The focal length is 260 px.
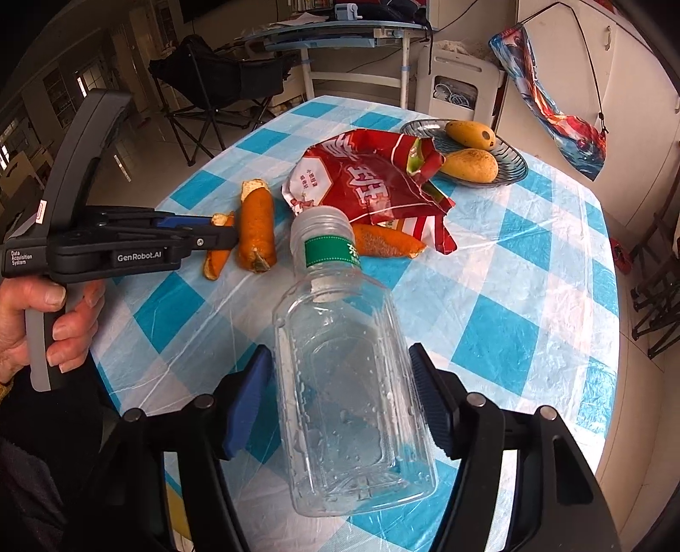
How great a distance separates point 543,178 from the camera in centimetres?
23.3

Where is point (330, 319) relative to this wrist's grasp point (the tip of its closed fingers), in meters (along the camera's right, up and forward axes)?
(-0.005, 0.023, -0.030)

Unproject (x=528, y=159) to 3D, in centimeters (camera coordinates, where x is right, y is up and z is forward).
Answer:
(25.6, 17.0, 25.4)

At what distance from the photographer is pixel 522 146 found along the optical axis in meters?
0.797

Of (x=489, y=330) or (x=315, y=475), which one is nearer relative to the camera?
(x=315, y=475)

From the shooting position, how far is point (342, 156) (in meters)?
0.165

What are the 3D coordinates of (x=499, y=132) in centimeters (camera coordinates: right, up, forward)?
(68.9, 66.0, 83.2)

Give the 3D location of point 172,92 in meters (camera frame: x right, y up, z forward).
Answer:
(-1.594, 1.840, 1.583)

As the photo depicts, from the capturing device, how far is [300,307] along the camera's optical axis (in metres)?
0.102

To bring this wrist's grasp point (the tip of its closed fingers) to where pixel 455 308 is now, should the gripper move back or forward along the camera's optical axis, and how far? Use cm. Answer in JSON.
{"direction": "forward", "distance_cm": 3.2}

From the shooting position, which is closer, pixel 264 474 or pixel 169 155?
pixel 264 474

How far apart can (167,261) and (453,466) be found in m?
0.192

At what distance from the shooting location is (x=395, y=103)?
45.45 inches

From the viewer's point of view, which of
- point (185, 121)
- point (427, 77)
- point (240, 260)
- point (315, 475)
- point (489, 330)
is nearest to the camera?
point (315, 475)

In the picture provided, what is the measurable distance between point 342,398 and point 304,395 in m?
0.013

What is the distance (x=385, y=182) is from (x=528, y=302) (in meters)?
0.137

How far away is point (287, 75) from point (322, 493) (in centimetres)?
133.3

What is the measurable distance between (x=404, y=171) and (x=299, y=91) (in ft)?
5.171

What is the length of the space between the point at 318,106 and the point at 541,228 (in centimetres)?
36.2

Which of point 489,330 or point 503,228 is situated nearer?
point 489,330

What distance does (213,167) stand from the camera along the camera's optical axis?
0.277 metres

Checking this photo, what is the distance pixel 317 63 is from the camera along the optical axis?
3.772 ft

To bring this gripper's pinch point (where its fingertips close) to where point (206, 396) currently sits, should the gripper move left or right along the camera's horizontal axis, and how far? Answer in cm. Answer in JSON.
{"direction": "left", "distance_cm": 4.5}

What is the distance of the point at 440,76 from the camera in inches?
30.57

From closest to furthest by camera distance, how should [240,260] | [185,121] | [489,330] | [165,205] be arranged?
[489,330] < [240,260] < [165,205] < [185,121]

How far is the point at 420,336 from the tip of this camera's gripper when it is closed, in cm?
5.4

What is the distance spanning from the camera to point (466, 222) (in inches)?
7.93
